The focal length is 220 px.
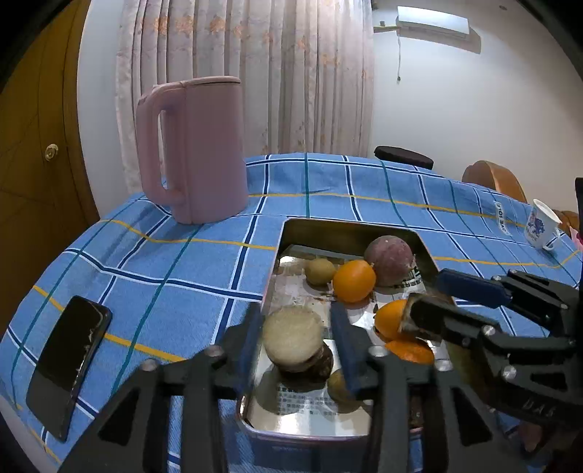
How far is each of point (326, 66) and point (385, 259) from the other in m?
1.75

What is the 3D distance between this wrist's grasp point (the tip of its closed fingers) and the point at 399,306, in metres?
0.09

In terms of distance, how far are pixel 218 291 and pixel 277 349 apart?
0.12 metres

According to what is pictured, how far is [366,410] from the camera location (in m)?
0.12

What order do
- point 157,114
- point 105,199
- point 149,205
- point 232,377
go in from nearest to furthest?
point 232,377 < point 157,114 < point 149,205 < point 105,199

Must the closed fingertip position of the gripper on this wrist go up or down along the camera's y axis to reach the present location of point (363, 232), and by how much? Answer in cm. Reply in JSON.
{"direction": "up", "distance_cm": 5.4}

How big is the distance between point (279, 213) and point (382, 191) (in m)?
0.20

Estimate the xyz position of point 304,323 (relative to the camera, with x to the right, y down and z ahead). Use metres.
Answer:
(0.005, 0.035, 0.104)

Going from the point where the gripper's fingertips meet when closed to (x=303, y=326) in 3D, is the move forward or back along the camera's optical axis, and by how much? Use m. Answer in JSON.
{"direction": "back", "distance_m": 0.028}

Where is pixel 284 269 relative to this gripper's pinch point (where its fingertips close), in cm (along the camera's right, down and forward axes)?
(-1.0, -1.5, 10.3)

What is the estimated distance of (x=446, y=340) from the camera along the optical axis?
8.9 centimetres

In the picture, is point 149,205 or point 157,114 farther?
point 149,205

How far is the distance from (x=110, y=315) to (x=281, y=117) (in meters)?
1.39

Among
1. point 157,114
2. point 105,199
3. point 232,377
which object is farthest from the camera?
point 105,199

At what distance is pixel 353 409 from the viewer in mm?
121

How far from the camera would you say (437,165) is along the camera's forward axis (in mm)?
2048

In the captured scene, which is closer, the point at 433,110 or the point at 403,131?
the point at 433,110

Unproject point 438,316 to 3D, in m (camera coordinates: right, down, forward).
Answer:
(0.077, 0.035, 0.099)

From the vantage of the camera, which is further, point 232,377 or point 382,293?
point 382,293

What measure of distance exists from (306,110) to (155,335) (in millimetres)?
1587

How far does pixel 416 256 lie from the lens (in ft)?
0.72

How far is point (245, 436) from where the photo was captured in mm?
104

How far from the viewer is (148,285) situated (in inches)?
7.97

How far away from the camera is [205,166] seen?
0.908ft

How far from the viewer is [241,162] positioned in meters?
0.32

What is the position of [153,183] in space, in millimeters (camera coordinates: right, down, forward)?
(-172, -82, 226)

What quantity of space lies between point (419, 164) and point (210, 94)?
6.784 feet
